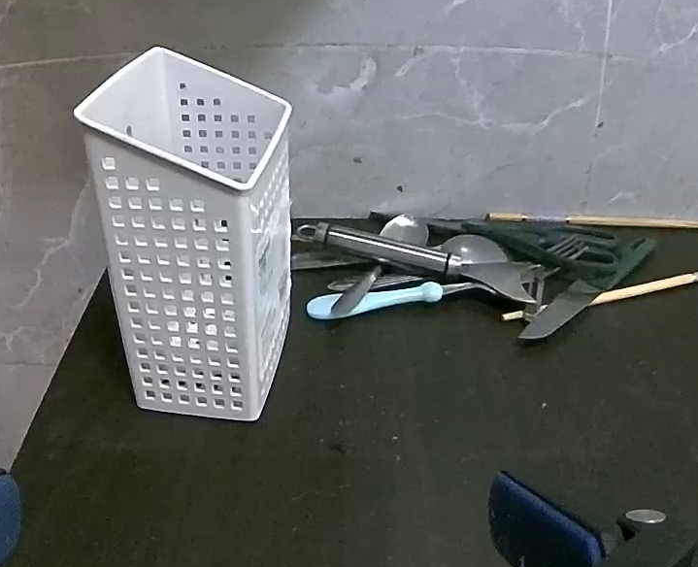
the spot at (409, 491) vs the spot at (585, 271), which is further away

the spot at (585, 271)

the spot at (125, 335) vs the spot at (409, 159), which is further away

the spot at (409, 159)

the spot at (280, 25) vs the spot at (426, 210), which is further away

the spot at (426, 210)

Between the spot at (125, 335) and the spot at (409, 491), what's the distance?

6.4 in

